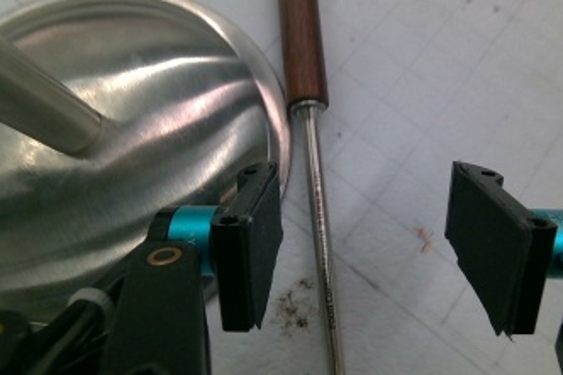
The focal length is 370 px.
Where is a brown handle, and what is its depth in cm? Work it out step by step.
Position in the image: (306, 73)
Opposite edges: (282, 38), (320, 34)
Size in the image = √((320 - 282)² + (38 - 34)²) = 38 px
Real size ≈ 1.5 cm
Distance = focal length · real size / size in the image = 370 · 1.5 / 38 = 14.6 cm
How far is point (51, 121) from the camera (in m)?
0.110
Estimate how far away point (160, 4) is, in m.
0.164
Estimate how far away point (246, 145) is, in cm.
14.9
